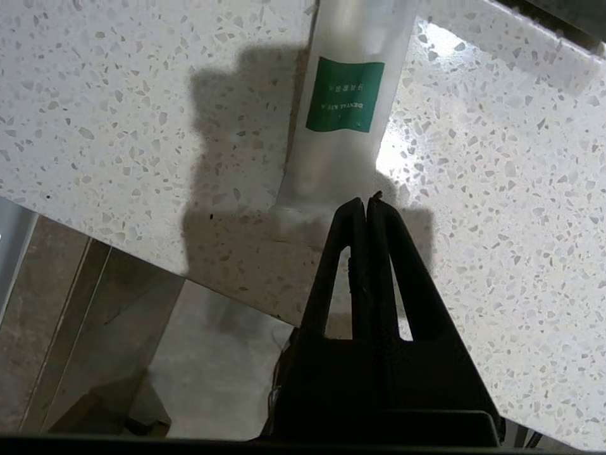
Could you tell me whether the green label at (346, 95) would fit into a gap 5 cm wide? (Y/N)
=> Y
